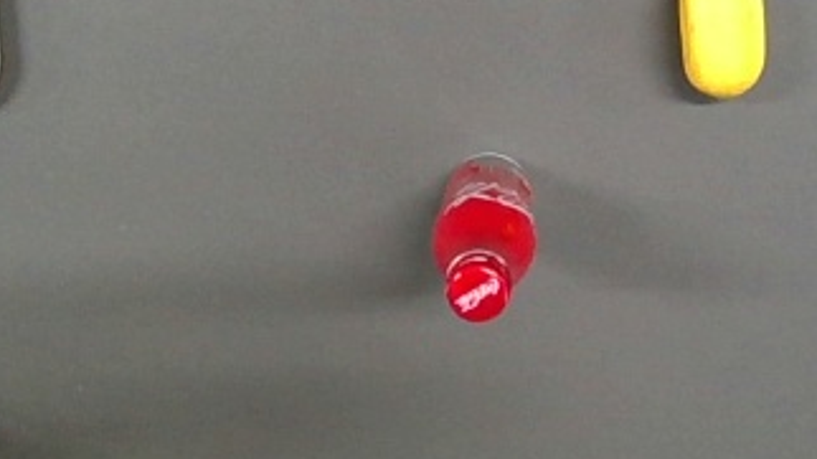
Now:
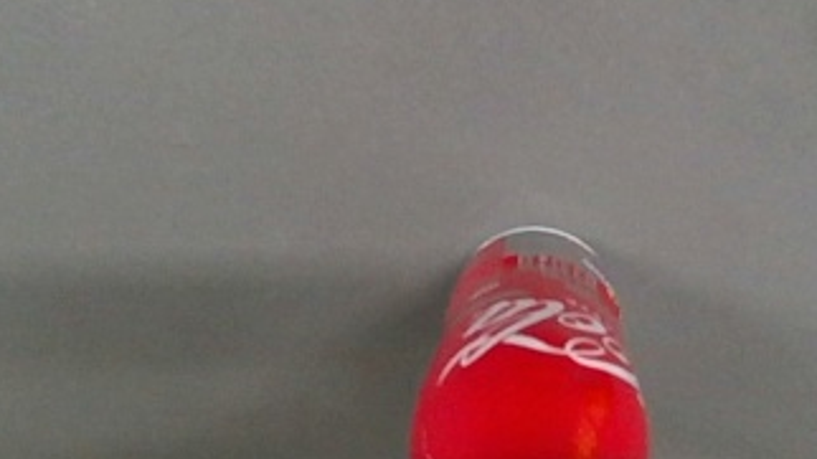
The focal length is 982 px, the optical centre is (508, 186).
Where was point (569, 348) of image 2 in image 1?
[499, 198]
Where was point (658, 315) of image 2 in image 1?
[554, 198]
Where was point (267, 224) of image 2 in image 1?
[348, 153]
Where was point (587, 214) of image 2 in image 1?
[516, 145]
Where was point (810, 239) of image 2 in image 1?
[632, 156]
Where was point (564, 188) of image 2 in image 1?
[503, 132]
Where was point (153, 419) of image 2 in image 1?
[288, 258]
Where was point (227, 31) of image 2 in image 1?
[326, 53]
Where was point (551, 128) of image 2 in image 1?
[496, 100]
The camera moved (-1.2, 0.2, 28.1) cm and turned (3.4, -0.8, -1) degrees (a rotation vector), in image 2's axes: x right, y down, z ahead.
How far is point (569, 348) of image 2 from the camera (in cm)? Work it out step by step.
Same point in image 1: (499, 198)
Lens distortion: small
With the camera's turn undone = (499, 198) rotated by (-3.4, 0.8, 1) degrees = (512, 256)
Parallax in y = 256 - 348 = -92 px
Pixels from centre = 256 - 186 = 70 px
Depth = (focal length · move down - pixels from centre · move ahead) / parallax = (982 · 0.2 - 70 · 28.1) / (-92) = (196.4 - 1967) / (-92) = -1770.6 / (-92) = 19.2 cm
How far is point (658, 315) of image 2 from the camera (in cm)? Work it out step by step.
Same point in image 1: (554, 198)
Lens distortion: small
With the camera's turn undone = (554, 198) rotated by (-3.4, 0.8, 1) degrees = (567, 257)
Parallax in x = 567 - 658 = -91 px
Pixels from centre = 567 - 508 = 59 px
Depth = (focal length · move right - pixels from centre · move ahead) / parallax = (982 · (-1.2) - 59 · 28.1) / (-91) = (-1178.4 - 1657.9) / (-91) = -2836.3 / (-91) = 31.2 cm
